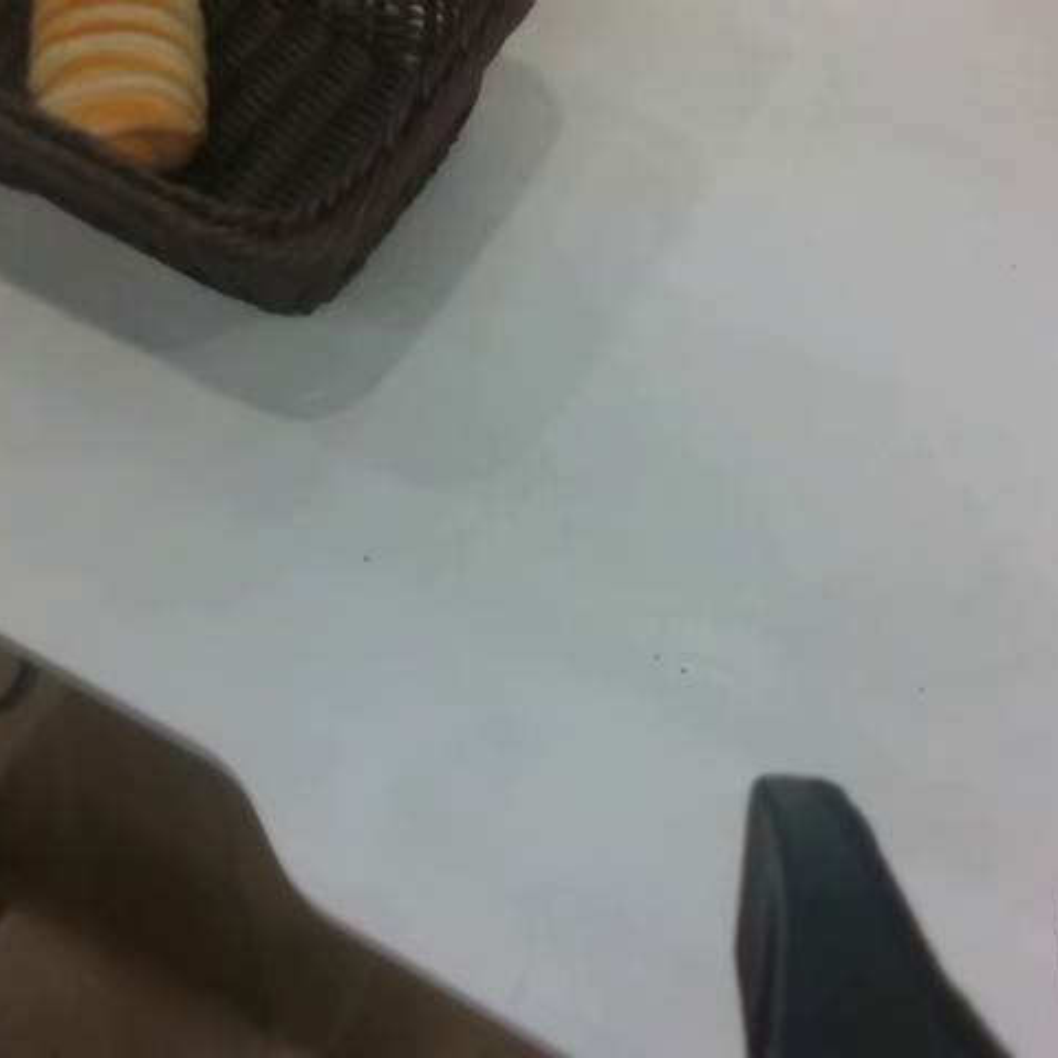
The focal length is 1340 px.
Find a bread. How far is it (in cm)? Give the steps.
Pixel: (117, 67)
Edge pixels: (29, 84), (206, 84)
Size in pixels = 206 - 29 = 177 px
Real size: about 6.3 cm
Depth = focal length * real size / size in pixels = 1340 * 6.3 / 177 = 47.7 cm
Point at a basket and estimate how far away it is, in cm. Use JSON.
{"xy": [338, 98], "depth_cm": 54.9}
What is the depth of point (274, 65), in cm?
55.6
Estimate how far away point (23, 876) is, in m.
1.316
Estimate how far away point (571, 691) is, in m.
0.443
